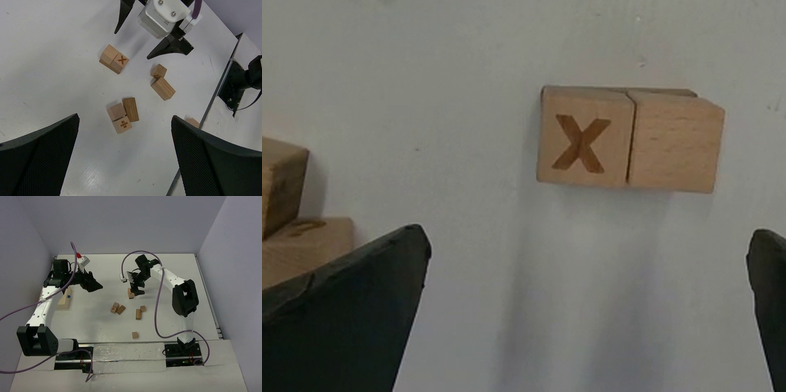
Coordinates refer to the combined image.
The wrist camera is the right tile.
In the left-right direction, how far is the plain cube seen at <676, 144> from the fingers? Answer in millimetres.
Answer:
right by 29 mm
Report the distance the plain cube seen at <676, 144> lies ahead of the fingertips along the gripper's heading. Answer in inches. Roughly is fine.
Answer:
2 in
